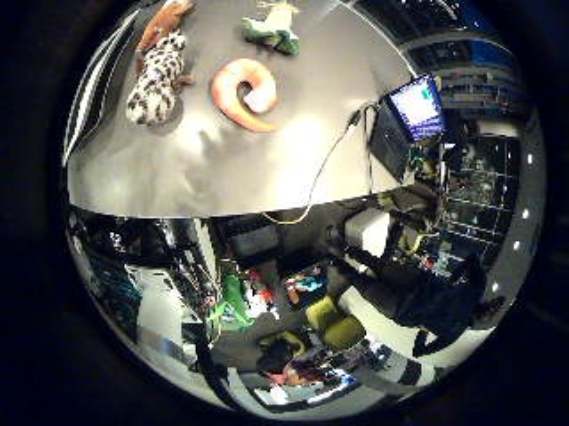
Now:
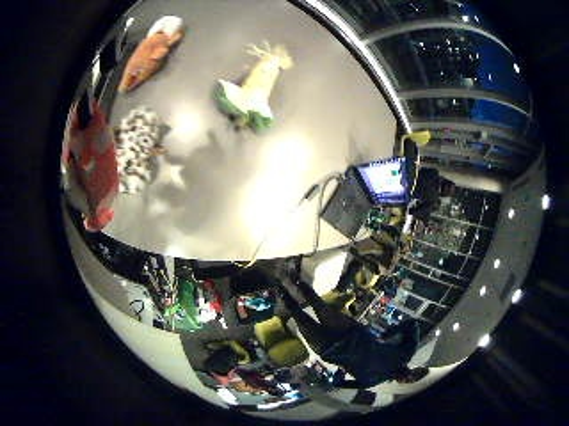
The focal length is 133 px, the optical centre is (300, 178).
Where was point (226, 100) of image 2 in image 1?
[253, 28]
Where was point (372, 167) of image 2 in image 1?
[403, 93]
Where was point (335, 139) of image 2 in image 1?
[359, 69]
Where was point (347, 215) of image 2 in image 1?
[392, 150]
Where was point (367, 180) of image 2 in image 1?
[400, 110]
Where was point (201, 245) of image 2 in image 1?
[246, 192]
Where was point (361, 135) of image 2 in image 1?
[381, 70]
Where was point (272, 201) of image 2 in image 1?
[318, 126]
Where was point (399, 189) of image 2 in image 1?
[433, 114]
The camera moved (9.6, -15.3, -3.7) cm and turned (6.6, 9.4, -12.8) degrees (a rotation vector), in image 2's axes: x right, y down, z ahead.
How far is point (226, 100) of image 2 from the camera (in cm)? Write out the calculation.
Match in image 1: (253, 28)
Lens distortion: too large to triangulate
Estimated depth: about 22.9 cm
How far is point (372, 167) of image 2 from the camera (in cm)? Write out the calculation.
Match in image 1: (403, 93)
Lens distortion: too large to triangulate
Estimated depth: about 51.0 cm
